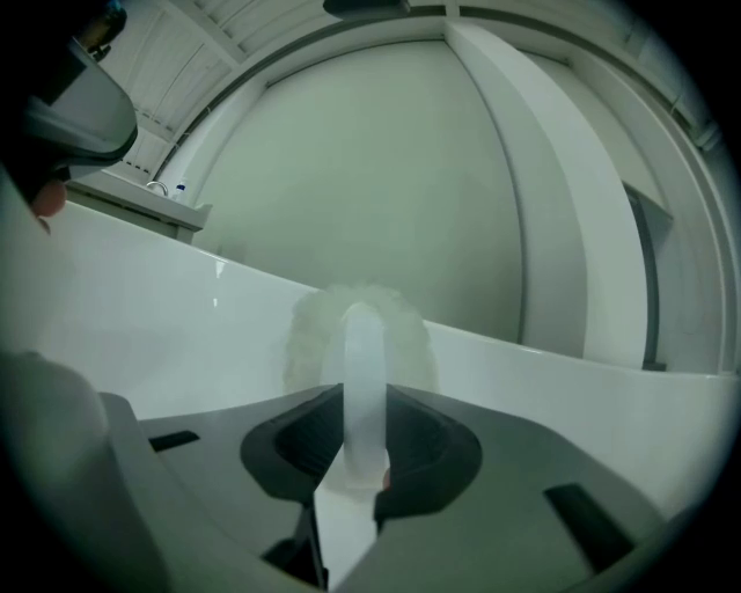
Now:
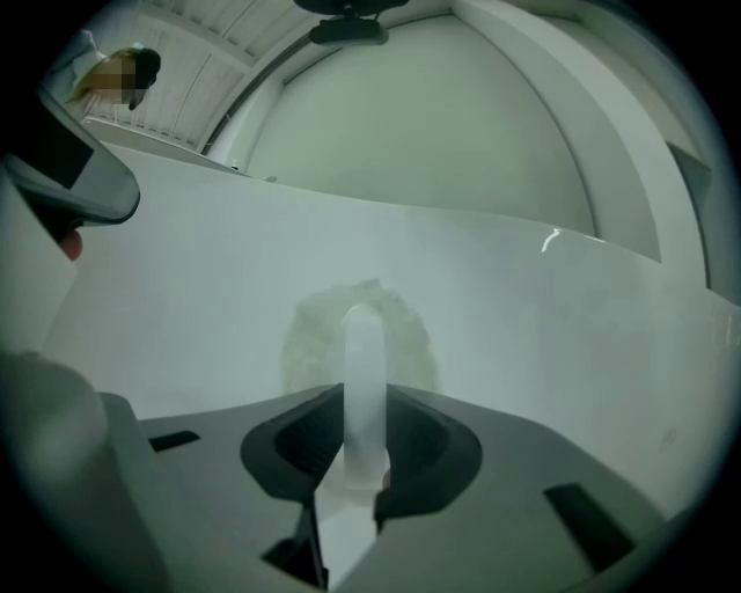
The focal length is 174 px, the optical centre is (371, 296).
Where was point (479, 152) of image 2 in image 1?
[414, 192]
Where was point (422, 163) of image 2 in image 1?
[354, 200]
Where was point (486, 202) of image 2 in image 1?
[408, 249]
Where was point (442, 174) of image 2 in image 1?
[370, 214]
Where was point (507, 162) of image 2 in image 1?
[441, 206]
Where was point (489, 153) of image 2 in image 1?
[423, 194]
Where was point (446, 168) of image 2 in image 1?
[375, 208]
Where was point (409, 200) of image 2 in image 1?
[334, 240]
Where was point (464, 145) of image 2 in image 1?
[401, 183]
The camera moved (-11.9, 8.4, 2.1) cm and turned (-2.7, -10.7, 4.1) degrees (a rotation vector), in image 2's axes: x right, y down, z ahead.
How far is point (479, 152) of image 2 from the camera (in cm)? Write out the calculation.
Same point in image 1: (414, 192)
Lens distortion: too large to triangulate
Estimated depth ≈ 32.1 cm
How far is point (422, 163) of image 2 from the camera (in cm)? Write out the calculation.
Same point in image 1: (354, 200)
Lens distortion: too large to triangulate
Estimated depth ≈ 38.6 cm
